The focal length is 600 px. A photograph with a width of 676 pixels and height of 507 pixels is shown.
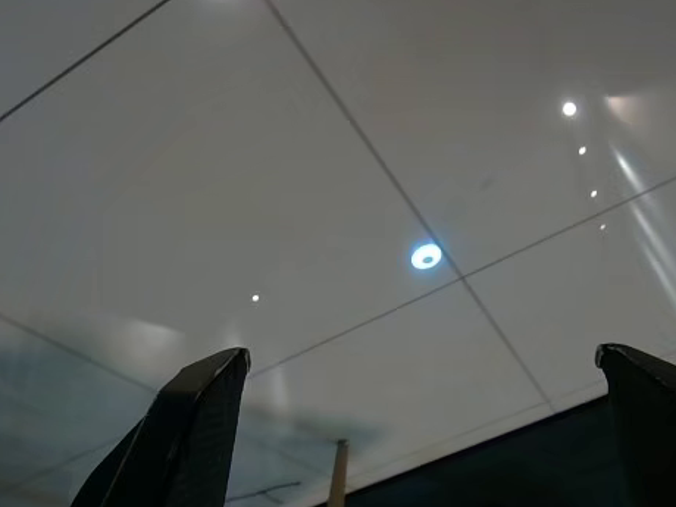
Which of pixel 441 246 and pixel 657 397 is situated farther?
pixel 441 246

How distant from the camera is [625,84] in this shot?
2.554 ft

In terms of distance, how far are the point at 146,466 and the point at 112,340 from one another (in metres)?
1.021

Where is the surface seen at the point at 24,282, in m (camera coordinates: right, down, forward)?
(-0.462, 0.044, 0.901)

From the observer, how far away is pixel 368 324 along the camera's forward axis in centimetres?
107.0

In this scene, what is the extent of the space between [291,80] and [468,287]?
1.611 feet

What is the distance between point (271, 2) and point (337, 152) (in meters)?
0.210

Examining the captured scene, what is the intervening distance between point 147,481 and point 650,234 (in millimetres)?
1033

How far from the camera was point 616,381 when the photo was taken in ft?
0.341

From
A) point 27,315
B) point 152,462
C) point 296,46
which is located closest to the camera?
point 152,462

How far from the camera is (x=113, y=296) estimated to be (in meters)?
0.943

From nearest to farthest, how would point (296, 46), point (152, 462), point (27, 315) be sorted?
point (152, 462) → point (296, 46) → point (27, 315)

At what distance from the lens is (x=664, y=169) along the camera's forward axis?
860 millimetres

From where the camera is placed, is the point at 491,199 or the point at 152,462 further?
the point at 491,199

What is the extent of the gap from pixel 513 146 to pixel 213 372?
0.788 meters

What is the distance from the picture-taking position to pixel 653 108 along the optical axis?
797mm

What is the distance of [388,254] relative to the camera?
941 millimetres

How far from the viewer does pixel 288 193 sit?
837 mm

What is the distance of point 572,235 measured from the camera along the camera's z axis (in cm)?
94.4

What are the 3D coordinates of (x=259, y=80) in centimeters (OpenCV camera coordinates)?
(-9.1, -20.4, 71.3)

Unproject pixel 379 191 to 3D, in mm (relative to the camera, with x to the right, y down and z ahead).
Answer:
(61, -87, 849)

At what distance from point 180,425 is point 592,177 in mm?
888

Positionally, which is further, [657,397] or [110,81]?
[110,81]
